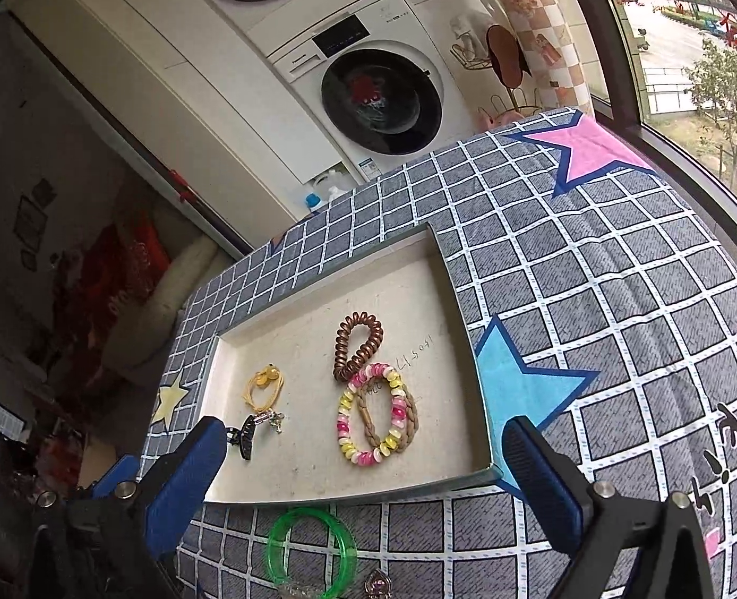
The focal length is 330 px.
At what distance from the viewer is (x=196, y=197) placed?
1.076 m

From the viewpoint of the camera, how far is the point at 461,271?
0.270 meters

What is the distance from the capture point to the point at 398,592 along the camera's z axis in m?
0.137

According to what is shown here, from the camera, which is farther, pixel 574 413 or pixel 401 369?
pixel 401 369

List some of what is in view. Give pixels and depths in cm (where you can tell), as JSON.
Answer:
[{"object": "green bangle", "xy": [311, 554]}, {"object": "small pink heart pendant", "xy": [274, 419], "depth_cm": 26.8}, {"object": "shallow tray", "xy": [473, 390]}, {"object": "yellow hair tie", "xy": [263, 386]}, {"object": "brown spiral hair tie", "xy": [358, 345]}, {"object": "brown braided tie", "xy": [377, 416]}]

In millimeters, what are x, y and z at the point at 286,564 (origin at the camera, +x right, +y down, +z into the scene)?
(-61, 198, 181)

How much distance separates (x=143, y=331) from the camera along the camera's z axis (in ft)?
3.820

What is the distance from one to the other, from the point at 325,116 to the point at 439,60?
0.529 m

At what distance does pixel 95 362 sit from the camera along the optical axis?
1887 mm

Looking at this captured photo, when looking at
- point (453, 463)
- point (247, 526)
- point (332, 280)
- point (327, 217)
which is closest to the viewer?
point (453, 463)

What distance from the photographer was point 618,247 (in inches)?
7.64

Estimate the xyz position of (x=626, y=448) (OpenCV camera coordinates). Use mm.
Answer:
(142, 77, 123)

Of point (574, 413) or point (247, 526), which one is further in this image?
point (247, 526)

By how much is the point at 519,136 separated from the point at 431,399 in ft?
1.115

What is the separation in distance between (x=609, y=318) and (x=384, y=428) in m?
0.172

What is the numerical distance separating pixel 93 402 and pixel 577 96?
12.228 feet

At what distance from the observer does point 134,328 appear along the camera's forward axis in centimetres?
123.0

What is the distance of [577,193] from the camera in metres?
0.246
